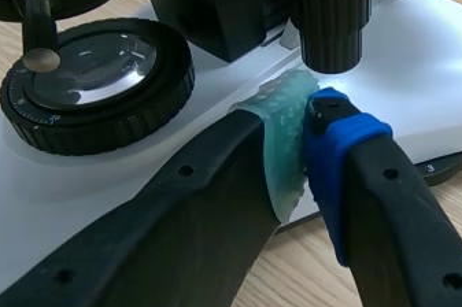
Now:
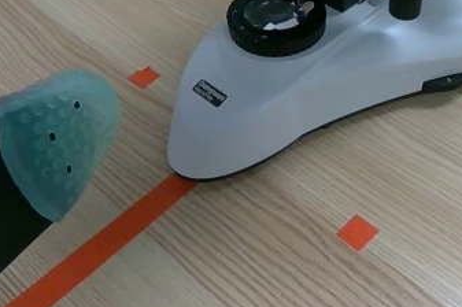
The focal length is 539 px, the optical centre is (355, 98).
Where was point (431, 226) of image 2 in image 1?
out of view
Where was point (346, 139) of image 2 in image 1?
[252, 281]
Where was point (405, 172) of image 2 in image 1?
out of view
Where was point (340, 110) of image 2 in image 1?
hidden
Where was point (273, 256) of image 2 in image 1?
out of view
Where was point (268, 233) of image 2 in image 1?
out of view
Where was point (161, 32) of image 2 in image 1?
hidden
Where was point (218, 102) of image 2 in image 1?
out of view
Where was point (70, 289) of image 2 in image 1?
out of view
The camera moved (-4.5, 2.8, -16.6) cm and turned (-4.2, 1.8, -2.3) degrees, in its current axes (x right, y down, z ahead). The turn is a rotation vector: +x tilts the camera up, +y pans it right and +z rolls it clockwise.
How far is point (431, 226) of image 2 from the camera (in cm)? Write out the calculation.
Match in image 1: out of view, so can't triangulate
Depth ≈ 34.5 cm
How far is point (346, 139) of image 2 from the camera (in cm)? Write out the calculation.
Match in image 1: (252, 281)
Lens distortion: small
With the camera's turn undone = (252, 281) rotated by (4.2, -1.8, 2.3) degrees = (230, 234)
Parallax in x = 230 - 346 = -116 px
Pixels from centre = 230 - 355 = -125 px
Depth = (focal length × move right - pixels from centre × move ahead) / parallax = (539 × (-4.5) - (-125) × (-16.6)) / (-116) = (-2425.5 - 2075) / (-116) = -4500.5 / (-116) = 38.8 cm
